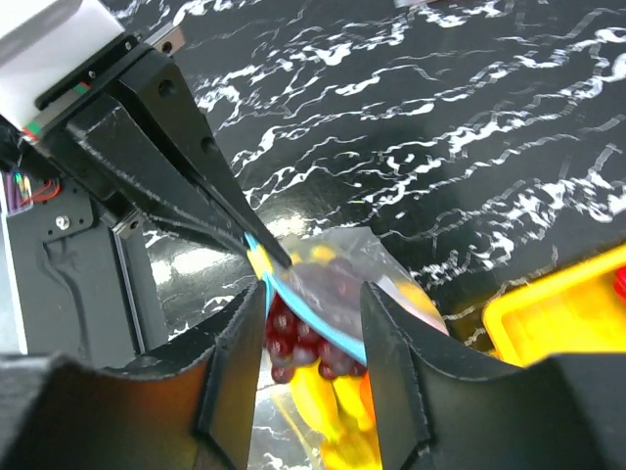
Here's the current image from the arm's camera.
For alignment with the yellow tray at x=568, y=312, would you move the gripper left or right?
Right
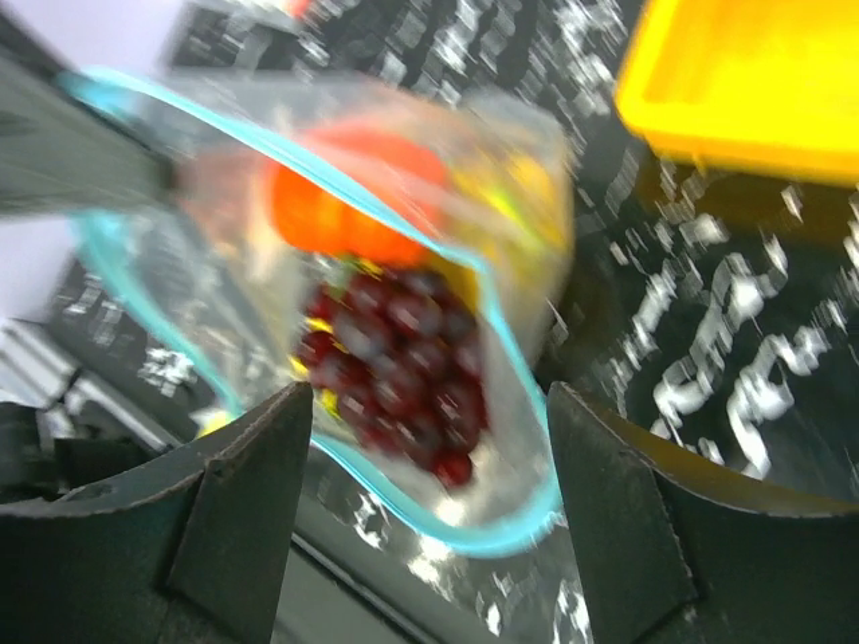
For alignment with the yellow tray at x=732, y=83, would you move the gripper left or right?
Right
